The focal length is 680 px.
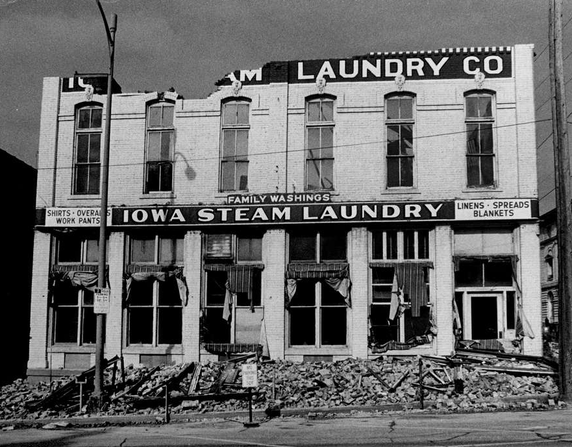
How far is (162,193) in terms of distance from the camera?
21914 mm

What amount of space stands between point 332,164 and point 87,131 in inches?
324

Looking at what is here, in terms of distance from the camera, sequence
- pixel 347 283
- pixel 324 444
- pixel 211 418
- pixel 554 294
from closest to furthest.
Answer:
pixel 324 444
pixel 211 418
pixel 347 283
pixel 554 294

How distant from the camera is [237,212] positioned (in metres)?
21.3

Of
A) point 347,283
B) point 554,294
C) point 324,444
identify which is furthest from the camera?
point 554,294

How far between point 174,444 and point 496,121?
46.2 ft

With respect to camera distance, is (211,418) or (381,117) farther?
(381,117)

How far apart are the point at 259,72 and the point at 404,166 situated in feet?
18.2

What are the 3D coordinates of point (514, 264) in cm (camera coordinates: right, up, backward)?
(688, -123, -2039)

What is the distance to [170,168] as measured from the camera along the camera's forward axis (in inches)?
870

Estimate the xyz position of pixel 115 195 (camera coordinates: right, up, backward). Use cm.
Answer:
(-556, 91, -2206)

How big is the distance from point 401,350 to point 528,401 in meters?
4.34

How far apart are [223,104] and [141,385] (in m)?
9.25

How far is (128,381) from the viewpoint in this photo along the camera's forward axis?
19.2m

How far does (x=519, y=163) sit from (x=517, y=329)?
5031 mm

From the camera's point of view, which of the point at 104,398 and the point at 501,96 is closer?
the point at 104,398

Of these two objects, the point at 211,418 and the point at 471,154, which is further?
the point at 471,154

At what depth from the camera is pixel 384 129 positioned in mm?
21355

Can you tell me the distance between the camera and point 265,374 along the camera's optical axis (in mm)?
19374

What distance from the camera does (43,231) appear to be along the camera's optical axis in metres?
22.1

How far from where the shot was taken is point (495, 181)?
68.0 ft

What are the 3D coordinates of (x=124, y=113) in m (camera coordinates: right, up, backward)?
(-5.31, 3.64, -22.36)

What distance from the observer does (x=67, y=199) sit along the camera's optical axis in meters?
22.2
